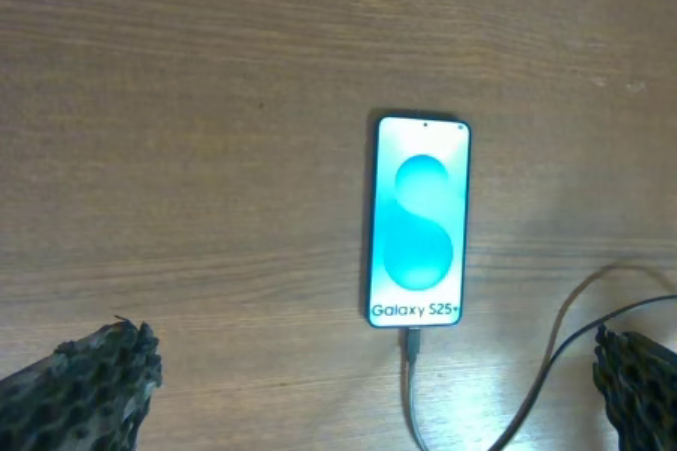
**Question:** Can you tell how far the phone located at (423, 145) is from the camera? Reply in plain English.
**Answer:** The camera sees the phone located at (423, 145) at a depth of 36.9 cm.

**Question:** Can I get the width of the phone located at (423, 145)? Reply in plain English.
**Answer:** To fit around the phone located at (423, 145), the fingers should spread 7.3 cm.

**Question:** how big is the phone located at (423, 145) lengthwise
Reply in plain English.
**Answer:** The real-world length of the phone located at (423, 145) comes to approximately 15.7 cm.

